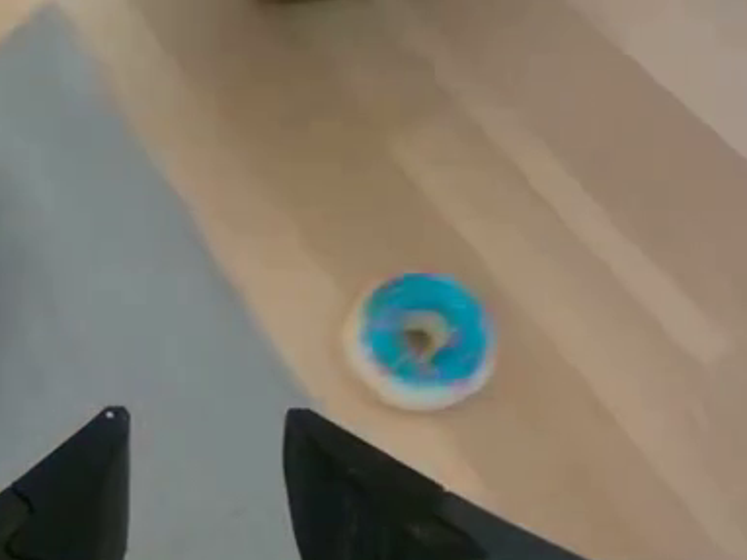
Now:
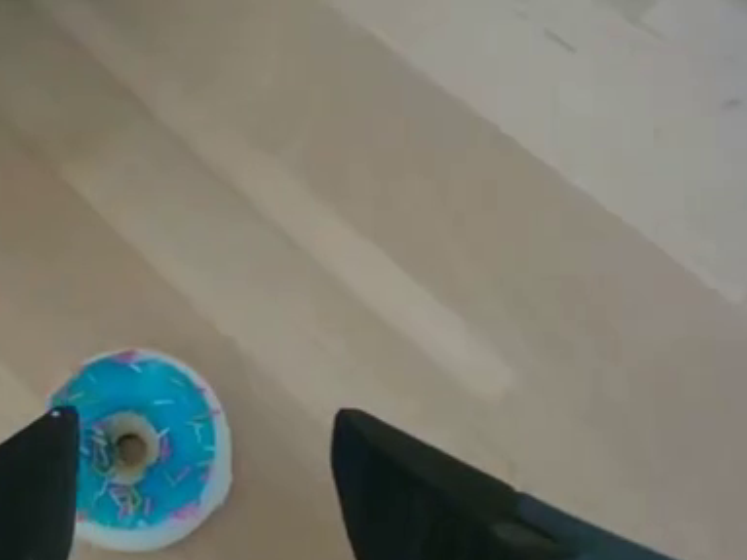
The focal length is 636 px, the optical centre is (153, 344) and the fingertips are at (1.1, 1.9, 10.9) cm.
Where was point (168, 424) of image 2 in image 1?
[459, 323]
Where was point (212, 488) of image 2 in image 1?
[479, 374]
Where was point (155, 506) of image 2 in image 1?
[440, 374]
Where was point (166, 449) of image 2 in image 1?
[453, 341]
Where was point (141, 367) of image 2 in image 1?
[441, 282]
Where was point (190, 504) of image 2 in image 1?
[461, 379]
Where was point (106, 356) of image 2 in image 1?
[412, 272]
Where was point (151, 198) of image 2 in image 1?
[455, 169]
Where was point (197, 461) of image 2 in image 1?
[472, 353]
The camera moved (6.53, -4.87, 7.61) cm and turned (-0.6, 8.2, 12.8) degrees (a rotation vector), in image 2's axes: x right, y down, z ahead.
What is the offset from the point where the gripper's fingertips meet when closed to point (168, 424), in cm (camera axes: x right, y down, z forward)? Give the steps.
Same point in image 1: (459, 323)
Lens distortion: small
With the camera's turn undone = (459, 323) rotated by (0.6, -8.2, -12.8) degrees = (342, 264)
Disparity in x = 342 − 168 = 174 px
Pixels from centre = 342 − 153 = 189 px
Depth = (focal length × move right − pixels from centre × move ahead) ÷ disparity = (636 × 6.53 − 189 × 7.61) ÷ 174 = (4153.08 − 1438.29) ÷ 174 = 2714.79 ÷ 174 = 15.6 cm
Right of the camera = (x − centre x) × depth ÷ focal length = (168 − 153) × 15.6 ÷ 636 = 0.4 cm
Down from the camera = (y − centre y) × depth ÷ focal length = (424 − 344) × 15.6 ÷ 636 = 2.0 cm
Offset = (right, down, depth) − fingertips = (0.4, 2.0, 15.6) − (1.1, 1.9, 10.9) = (-0.7, 0.1, 4.7) cm
Between the fingers? no
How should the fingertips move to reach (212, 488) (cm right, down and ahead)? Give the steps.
Same point in image 1: (479, 374)
Lens distortion: small
With the camera's turn undone = (479, 374) rotated by (0.6, -8.2, -12.8) degrees = (370, 307)
Disparity in y = 307 − 488 = -181 px
Pixels from centre = 307 − 344 = -37 px
Depth = (focal length × move down − pixels from centre × move ahead) ÷ disparity = (636 × (-4.87) − (-37) × 7.61) ÷ (-181) = (-3097.32 − (-281.57)) ÷ (-181) = -2815.75 ÷ (-181) = 15.6 cm
Right of the camera = (x − centre x) × depth ÷ focal length = (212 − 153) × 15.6 ÷ 636 = 1.4 cm
Down from the camera = (y − centre y) × depth ÷ focal length = (488 − 344) × 15.6 ÷ 636 = 3.5 cm
Offset = (right, down, depth) − fingertips = (1.4, 3.5, 15.6) − (1.1, 1.9, 10.9) = (0.3, 1.6, 4.7) cm
Between the fingers? no
